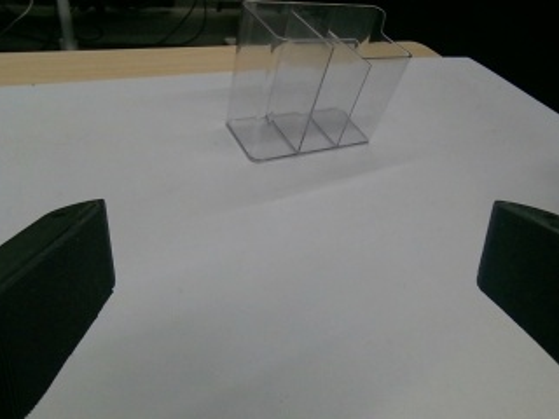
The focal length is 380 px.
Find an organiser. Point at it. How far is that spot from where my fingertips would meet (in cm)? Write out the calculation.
Where the fingertips would meet: pixel (305, 231), depth ~ 11.2 cm
Organiser: pixel (311, 82), depth ~ 27.4 cm
Ahead = object depth - fingertip depth = 27.4 - 11.2 = 16.2 cm
Right of the fingertips ~ 2.0 cm
Down from the fingertips ~ -9.8 cm
Straight-line distance = sqrt(ahead**2 + right**2 + down**2) = sqrt(16.2**2 + 2.0**2 + (-9.8)**2) = 19.0 cm
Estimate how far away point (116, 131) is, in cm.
29.7
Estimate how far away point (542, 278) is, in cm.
7.8
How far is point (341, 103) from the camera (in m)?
0.302
